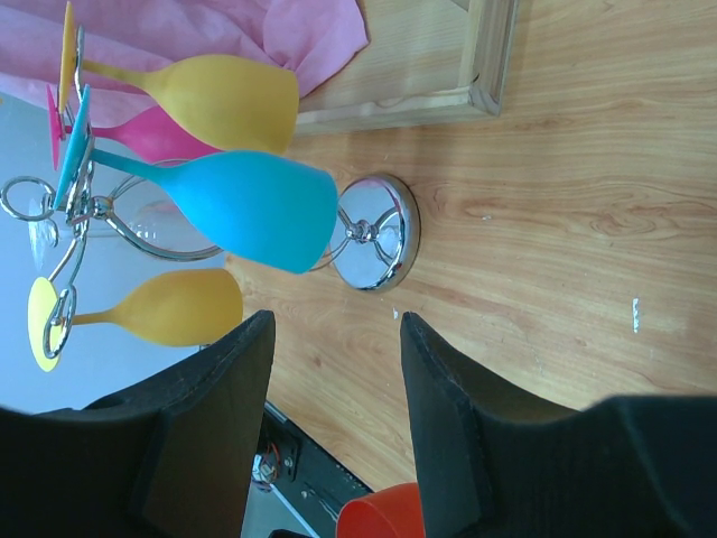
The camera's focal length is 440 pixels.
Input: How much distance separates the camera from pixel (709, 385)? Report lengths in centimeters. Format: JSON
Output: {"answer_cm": 29.6}
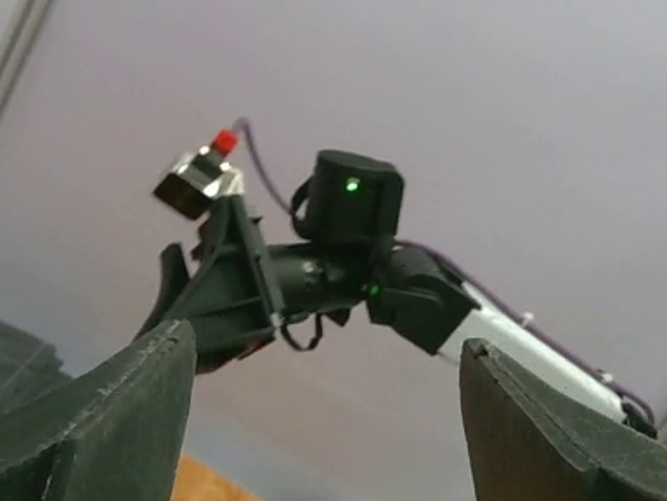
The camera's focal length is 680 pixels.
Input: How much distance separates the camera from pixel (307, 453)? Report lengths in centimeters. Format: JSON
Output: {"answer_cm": 100.0}
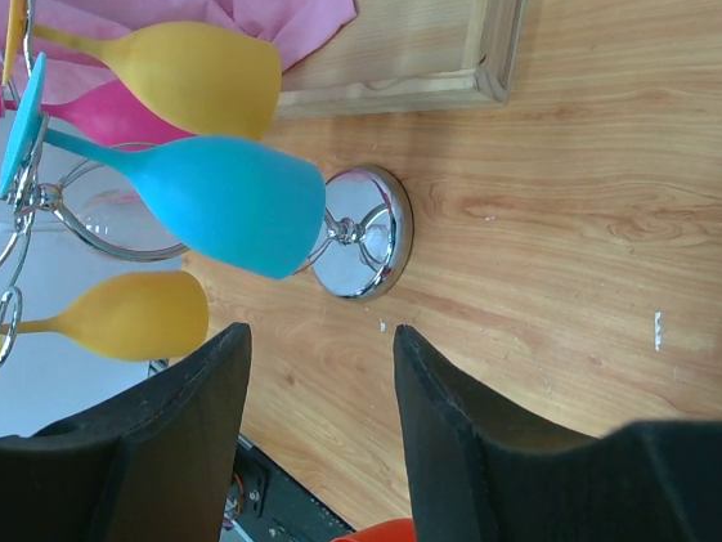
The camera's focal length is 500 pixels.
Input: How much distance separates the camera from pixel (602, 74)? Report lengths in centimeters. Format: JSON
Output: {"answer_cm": 37.8}
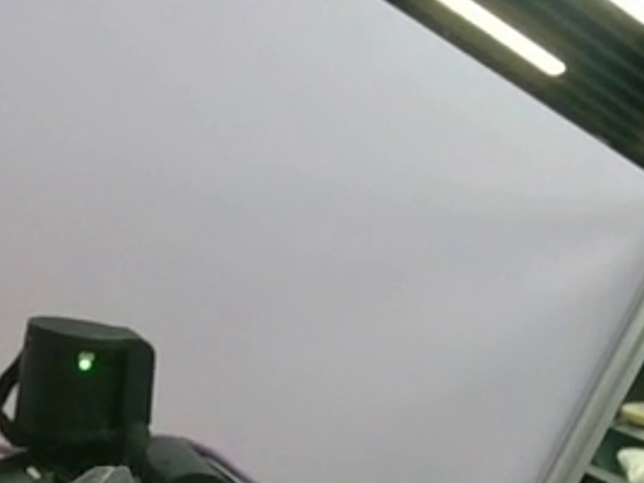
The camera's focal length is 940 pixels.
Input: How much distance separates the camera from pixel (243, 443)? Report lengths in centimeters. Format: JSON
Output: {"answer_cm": 90.8}
